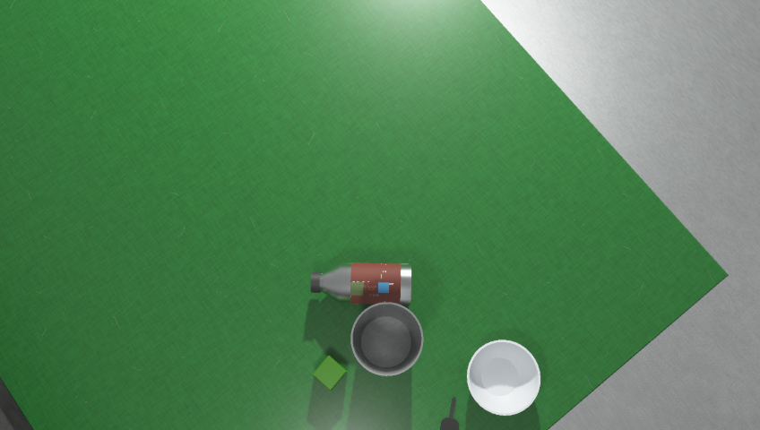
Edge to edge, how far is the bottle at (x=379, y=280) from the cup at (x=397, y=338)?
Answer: About 12 mm
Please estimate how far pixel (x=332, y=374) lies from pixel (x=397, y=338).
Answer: About 111 mm
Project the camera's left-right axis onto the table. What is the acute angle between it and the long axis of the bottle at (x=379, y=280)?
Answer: About 1 degree
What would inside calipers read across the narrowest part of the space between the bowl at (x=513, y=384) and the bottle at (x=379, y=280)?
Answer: About 115 mm
